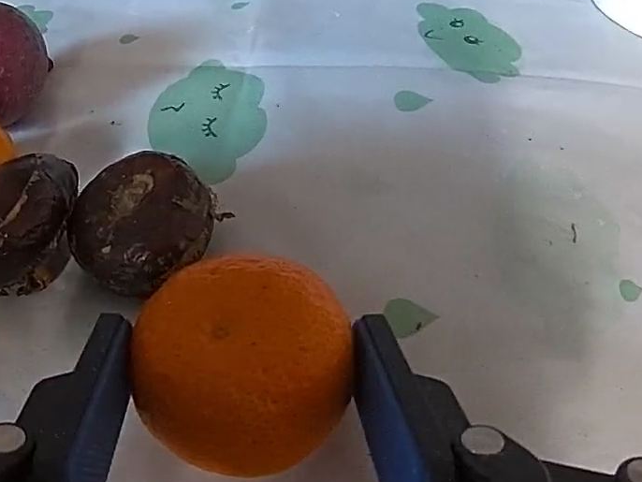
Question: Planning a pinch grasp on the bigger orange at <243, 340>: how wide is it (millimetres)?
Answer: 43 millimetres

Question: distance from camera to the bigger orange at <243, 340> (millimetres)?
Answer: 103 millimetres

